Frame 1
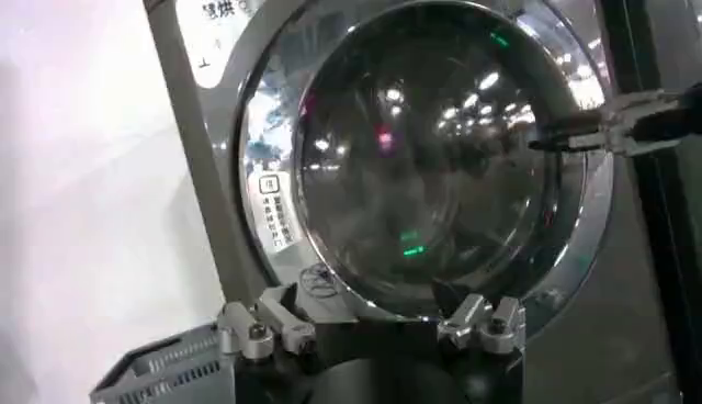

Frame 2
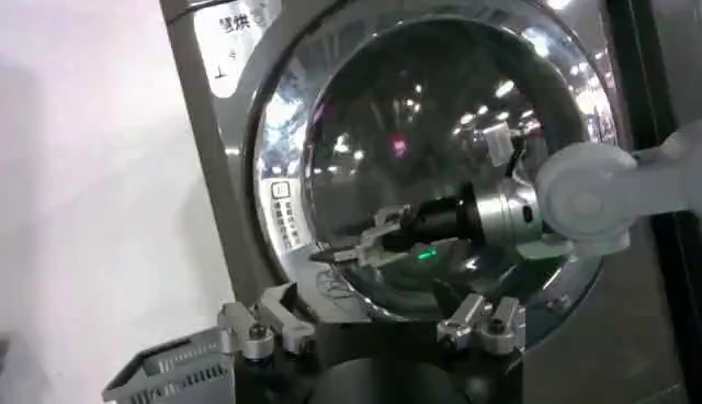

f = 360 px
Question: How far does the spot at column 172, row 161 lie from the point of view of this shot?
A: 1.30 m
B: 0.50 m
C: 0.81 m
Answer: A

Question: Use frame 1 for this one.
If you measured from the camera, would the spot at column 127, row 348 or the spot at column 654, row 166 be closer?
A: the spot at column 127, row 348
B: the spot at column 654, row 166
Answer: B

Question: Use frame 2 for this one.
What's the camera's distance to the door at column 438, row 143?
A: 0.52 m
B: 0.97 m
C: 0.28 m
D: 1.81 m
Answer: A

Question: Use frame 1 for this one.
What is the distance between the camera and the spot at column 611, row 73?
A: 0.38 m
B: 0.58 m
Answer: B

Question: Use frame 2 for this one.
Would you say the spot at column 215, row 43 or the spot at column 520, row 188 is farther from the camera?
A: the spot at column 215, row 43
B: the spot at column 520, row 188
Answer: A

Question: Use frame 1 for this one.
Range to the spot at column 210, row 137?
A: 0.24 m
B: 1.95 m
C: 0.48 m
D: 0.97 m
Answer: C

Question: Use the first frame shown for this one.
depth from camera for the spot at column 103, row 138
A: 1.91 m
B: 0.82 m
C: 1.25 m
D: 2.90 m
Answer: C

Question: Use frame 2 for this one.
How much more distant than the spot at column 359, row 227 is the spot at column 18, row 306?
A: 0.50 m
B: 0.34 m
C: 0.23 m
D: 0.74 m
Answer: D

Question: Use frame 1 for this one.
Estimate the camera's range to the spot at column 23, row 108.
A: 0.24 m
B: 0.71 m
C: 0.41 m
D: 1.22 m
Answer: D

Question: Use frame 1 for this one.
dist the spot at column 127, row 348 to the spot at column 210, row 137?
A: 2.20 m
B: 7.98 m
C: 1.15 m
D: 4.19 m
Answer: C

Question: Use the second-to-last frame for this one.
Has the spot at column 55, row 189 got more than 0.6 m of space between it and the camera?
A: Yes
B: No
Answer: A

